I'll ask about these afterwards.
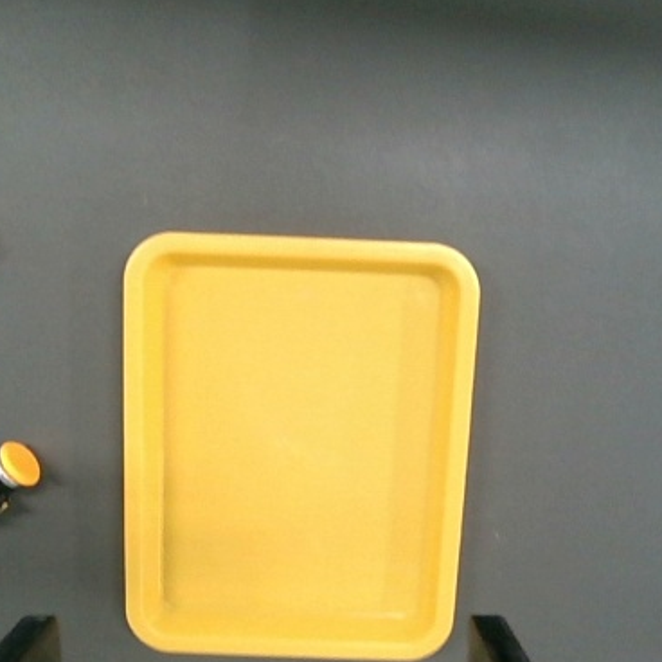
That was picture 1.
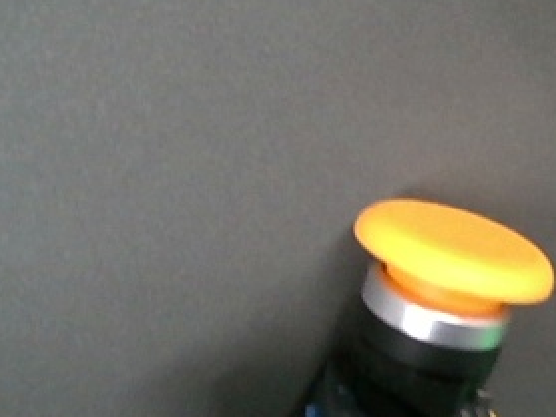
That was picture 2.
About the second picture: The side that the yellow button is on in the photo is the right.
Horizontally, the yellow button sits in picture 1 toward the left.
